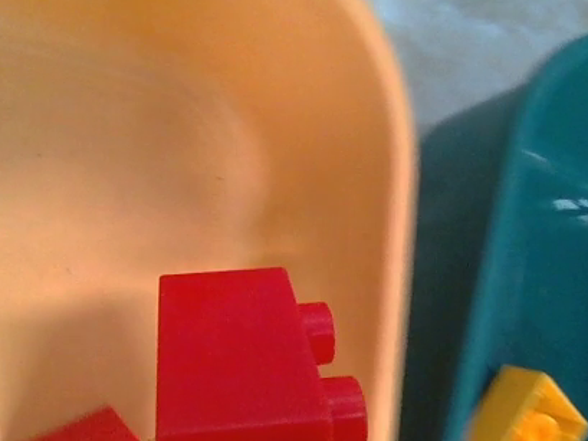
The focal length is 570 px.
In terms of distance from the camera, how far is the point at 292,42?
0.460 feet

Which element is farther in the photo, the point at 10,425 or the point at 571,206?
the point at 571,206

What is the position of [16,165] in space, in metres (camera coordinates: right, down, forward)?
(-0.075, -0.015, 0.150)

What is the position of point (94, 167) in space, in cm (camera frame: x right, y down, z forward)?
(-5.7, -1.5, 15.9)

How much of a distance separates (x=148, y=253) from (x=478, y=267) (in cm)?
9.1

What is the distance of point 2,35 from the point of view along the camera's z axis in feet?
0.486

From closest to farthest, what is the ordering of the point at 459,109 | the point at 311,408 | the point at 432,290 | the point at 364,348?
the point at 311,408
the point at 364,348
the point at 432,290
the point at 459,109

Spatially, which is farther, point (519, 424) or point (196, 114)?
point (519, 424)

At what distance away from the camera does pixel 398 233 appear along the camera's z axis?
0.427ft

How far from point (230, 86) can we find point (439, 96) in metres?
0.095

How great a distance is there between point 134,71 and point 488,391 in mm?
173

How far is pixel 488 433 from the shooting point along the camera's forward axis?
201mm

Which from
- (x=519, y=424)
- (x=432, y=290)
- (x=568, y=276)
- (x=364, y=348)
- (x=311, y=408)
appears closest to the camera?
(x=311, y=408)

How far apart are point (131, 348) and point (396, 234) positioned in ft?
0.275

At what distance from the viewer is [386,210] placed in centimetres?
13.2

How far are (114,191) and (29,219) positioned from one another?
2.4 centimetres

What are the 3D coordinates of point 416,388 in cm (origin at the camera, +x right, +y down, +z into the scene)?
(3.3, 4.6, 15.3)

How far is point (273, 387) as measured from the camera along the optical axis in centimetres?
6.2

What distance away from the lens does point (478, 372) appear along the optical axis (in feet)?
0.456

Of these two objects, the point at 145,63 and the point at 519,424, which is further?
the point at 519,424

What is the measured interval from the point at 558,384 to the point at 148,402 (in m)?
0.177

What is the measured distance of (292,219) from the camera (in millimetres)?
164

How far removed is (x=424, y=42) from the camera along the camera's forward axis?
22.3 cm
